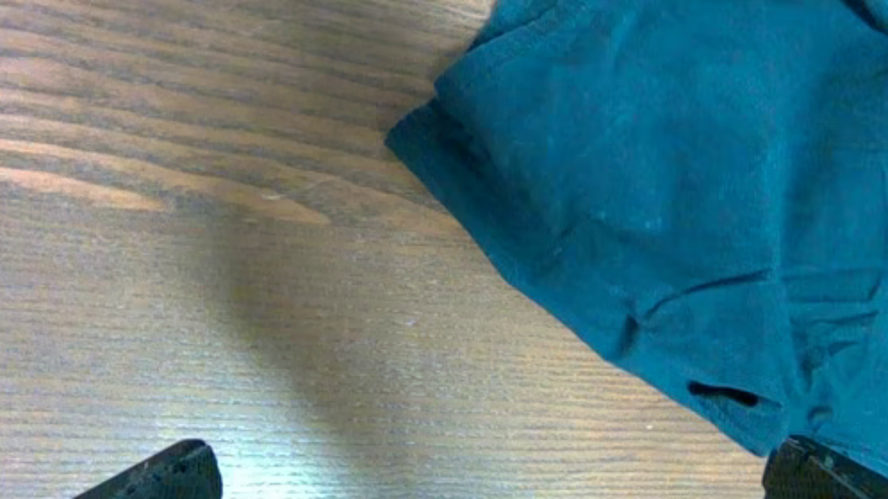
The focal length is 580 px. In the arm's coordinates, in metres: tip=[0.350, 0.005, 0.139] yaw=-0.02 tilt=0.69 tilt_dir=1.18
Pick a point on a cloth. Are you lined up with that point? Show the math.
Cloth: at (733, 148)
Spot straight below the gripper: (385, 407)
Offset right in the image: about 0.171 m
Offset up in the image: about 0.129 m
Image right, in the arm's axes = (cos(yaw), sin(yaw)) = (cos(-0.02), sin(-0.02)) = (1.000, -0.020)
Image up, in the arm's axes = (-sin(yaw), cos(yaw)) = (0.020, 1.000)
Move = offset right * image right + offset up * image up = 0.171 * (1.000, -0.020) + 0.129 * (0.020, 1.000) = (0.174, 0.126) m
New position = tip + move = (0.350, 0.005) + (0.174, 0.126) = (0.524, 0.131) m
Distance to move = sqrt(0.174^2 + 0.126^2) = 0.215 m
Lined up (within 0.02 m)? 0.215 >= 0.02, so no
